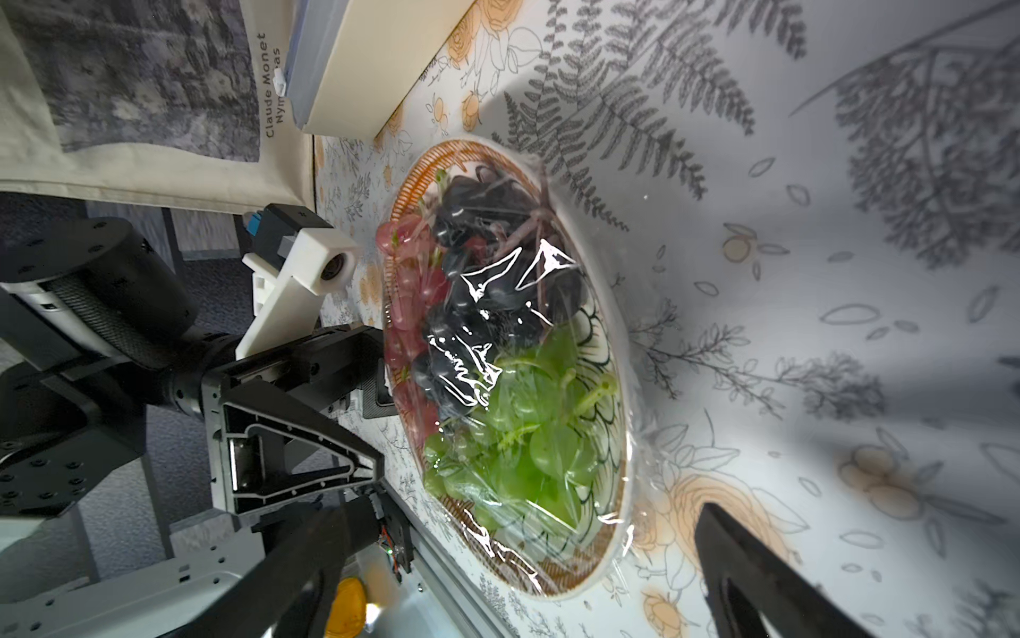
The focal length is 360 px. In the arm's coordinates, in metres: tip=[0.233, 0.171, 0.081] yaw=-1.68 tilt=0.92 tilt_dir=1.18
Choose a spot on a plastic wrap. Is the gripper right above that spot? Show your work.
Plastic wrap: pixel (511, 375)
Where the gripper would land: (617, 462)
Gap right in the image: about -0.039 m
Gap up in the image: about 0.020 m
Image right, in the arm's axes = (cos(yaw), sin(yaw)) = (cos(-1.68), sin(-1.68)) = (-0.109, -0.994)
Image up, in the arm's axes = (-sin(yaw), cos(yaw)) = (0.994, -0.109)
Move = gap right * image right + gap up * image up = -0.039 * (-0.109, -0.994) + 0.020 * (0.994, -0.109) = (0.024, 0.037) m
Target = tip + move = (0.233, 0.171) + (0.024, 0.037) = (0.257, 0.208) m
Distance to move = sqrt(0.024^2 + 0.037^2) = 0.044 m
Lined up (within 0.02 m)? 0.044 >= 0.02, so no
